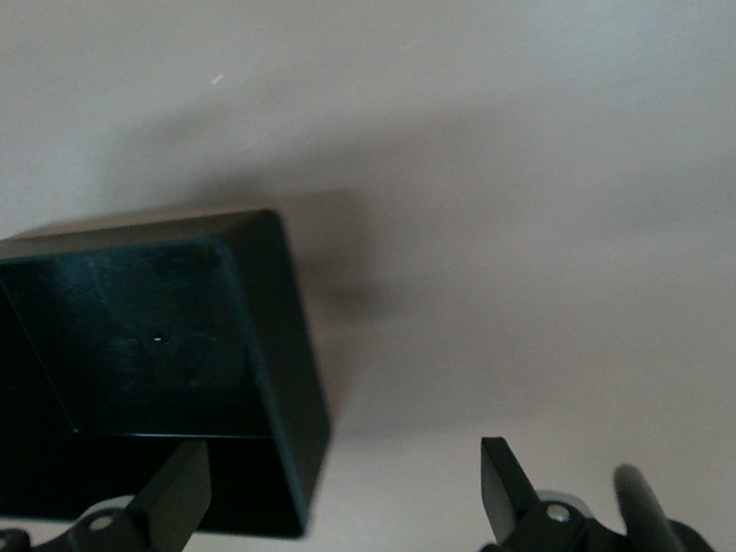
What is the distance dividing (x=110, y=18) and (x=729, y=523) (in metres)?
0.622

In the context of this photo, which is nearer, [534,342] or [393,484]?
[534,342]

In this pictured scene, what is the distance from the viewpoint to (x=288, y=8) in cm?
30.0

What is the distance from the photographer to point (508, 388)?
37.5 centimetres

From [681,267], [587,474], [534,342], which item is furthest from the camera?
[587,474]

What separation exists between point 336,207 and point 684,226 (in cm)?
23.6

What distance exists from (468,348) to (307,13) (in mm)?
266

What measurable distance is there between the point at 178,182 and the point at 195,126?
0.047m

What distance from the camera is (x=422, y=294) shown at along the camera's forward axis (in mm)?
358

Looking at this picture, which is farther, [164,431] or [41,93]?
[164,431]

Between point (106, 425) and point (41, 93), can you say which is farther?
point (106, 425)

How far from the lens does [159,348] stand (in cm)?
40.3

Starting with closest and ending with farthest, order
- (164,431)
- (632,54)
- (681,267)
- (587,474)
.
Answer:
(632,54) < (681,267) < (587,474) < (164,431)

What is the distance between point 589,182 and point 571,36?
3.52 inches

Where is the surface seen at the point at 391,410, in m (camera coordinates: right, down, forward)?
(0.021, 0.119, 0.409)

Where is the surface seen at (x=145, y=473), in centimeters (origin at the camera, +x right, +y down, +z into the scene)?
(-19.0, 16.9, 39.3)

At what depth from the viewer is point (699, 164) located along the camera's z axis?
281mm

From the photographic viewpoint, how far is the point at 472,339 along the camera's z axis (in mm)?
364

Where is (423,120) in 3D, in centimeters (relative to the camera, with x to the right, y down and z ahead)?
(3.7, -10.4, 30.8)

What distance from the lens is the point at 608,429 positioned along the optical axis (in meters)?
0.368

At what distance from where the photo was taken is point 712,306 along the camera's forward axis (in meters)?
0.312

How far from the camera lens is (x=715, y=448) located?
0.354 metres
